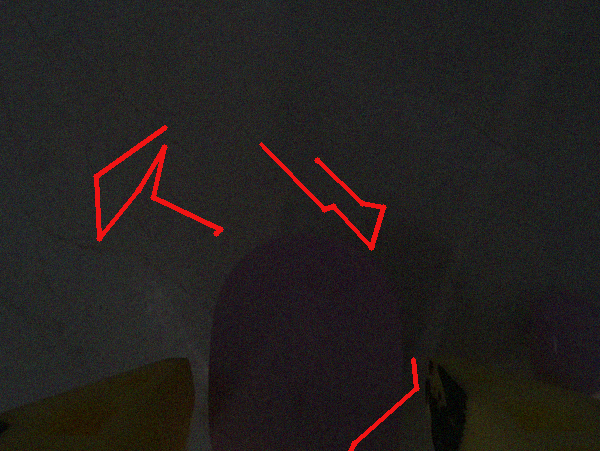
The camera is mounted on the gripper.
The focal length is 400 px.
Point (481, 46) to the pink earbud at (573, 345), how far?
~0.074 meters.
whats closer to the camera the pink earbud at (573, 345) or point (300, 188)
The pink earbud at (573, 345).
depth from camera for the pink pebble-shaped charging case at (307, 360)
~0.075 meters.
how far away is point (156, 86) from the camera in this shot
~0.122 meters.
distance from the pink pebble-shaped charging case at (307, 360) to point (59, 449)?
~0.041 meters.
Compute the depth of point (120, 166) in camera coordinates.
~0.122 meters.
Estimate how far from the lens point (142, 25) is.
~0.125 meters.
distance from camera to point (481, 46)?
~0.100 meters.
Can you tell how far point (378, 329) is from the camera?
~0.074 meters.
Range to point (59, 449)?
~0.057 meters.
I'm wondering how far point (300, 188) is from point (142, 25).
~0.075 meters.
